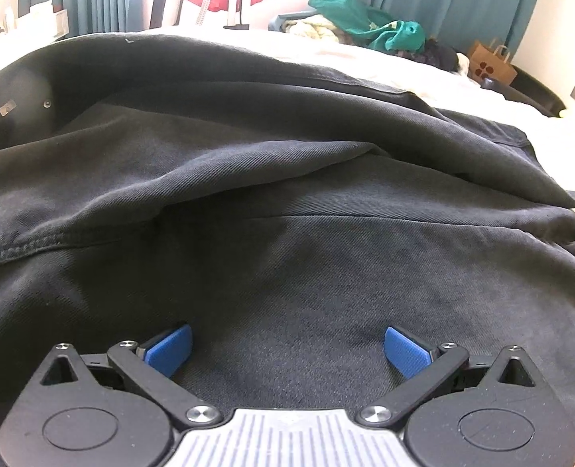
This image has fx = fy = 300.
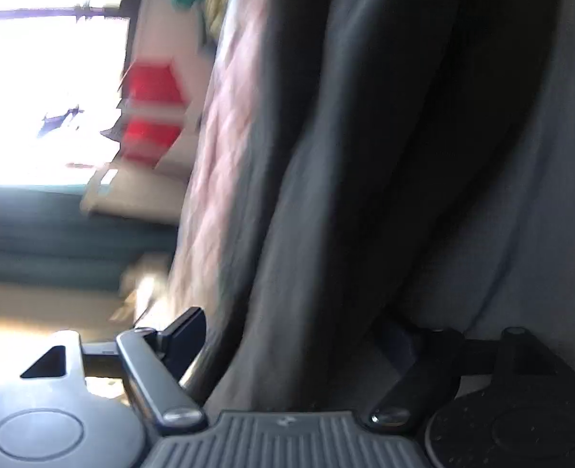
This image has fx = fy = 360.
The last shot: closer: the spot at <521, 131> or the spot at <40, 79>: The spot at <521, 131>
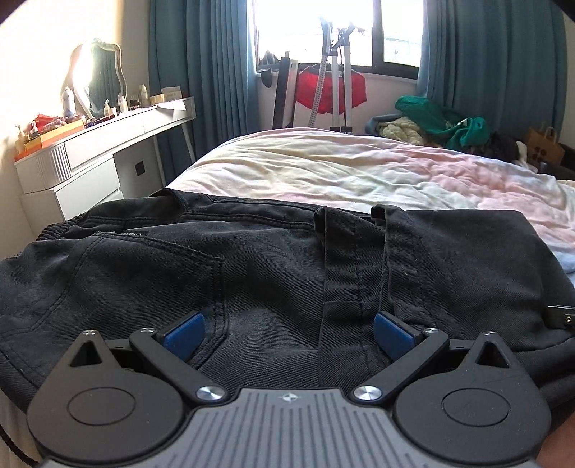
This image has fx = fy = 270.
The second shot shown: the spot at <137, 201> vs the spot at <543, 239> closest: The spot at <543, 239>
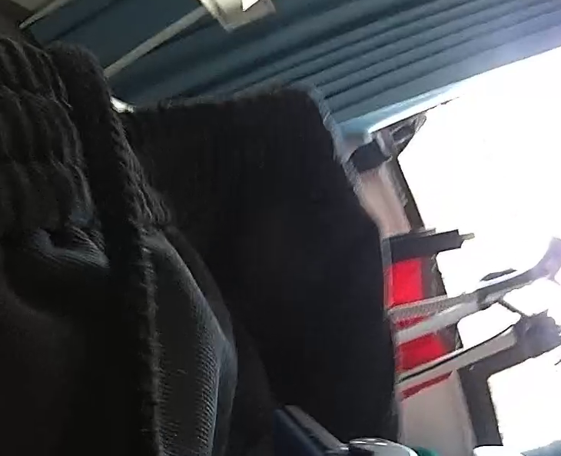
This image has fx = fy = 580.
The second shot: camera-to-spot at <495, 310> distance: 4.1 inches
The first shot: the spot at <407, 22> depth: 43.4 inches
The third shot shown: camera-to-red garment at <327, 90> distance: 46.8 inches
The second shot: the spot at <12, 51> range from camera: 49.9 inches
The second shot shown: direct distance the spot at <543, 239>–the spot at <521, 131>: 1.5 inches
